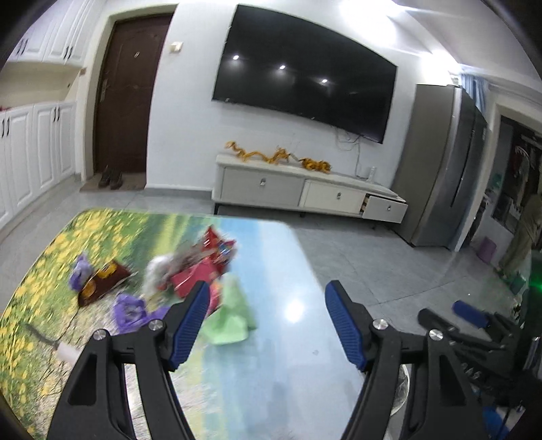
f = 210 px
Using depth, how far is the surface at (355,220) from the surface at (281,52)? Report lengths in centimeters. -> 168 centimetres
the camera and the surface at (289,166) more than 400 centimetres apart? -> no
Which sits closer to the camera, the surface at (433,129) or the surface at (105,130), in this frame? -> the surface at (433,129)
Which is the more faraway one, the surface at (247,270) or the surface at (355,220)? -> the surface at (355,220)
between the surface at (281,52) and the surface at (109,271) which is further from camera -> the surface at (281,52)
